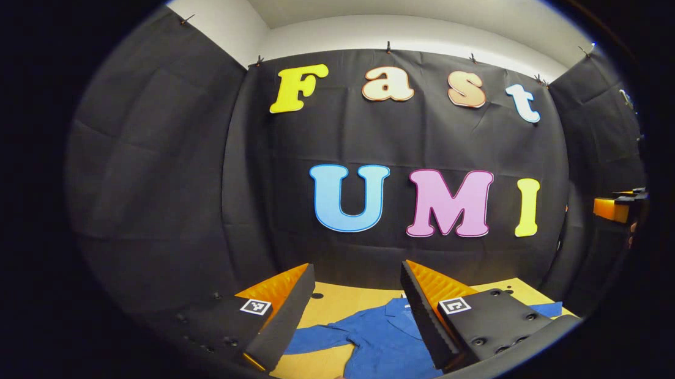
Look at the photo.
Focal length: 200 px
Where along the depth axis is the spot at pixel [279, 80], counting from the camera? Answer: 946 millimetres
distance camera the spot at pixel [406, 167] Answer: 769 millimetres
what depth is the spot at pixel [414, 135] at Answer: 761 millimetres
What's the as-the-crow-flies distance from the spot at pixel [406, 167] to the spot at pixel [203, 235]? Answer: 988 millimetres
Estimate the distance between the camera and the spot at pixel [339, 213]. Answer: 835 millimetres
